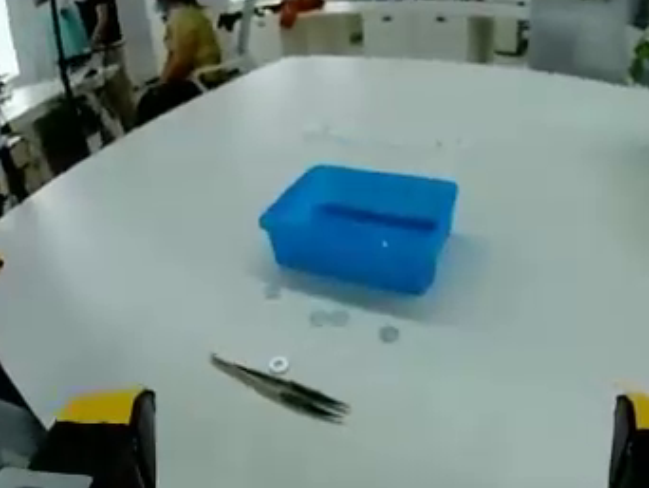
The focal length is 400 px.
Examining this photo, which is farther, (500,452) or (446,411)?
(446,411)

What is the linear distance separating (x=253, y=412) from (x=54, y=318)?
0.27 metres

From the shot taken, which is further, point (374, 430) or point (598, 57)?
point (598, 57)

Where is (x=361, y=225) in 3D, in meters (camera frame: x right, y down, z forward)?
(0.040, -0.020, 0.434)

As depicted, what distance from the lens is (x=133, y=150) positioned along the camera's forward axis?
72.5 centimetres

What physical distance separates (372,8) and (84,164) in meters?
2.51

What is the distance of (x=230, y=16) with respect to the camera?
10.395 feet

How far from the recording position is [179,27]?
1.83 meters

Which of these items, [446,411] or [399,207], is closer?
[446,411]

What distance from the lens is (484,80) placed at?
0.83 meters

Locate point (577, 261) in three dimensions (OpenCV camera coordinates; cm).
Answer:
(24.9, 2.3, 34.4)

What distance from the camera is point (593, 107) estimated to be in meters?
0.66

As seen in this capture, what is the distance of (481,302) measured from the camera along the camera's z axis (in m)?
0.33

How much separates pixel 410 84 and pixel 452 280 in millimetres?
629

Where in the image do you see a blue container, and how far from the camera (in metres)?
[357, 226], 0.433 metres

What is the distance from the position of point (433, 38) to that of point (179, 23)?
65.80 inches

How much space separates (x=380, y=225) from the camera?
16.90 inches

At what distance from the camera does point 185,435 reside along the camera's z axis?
0.26 m
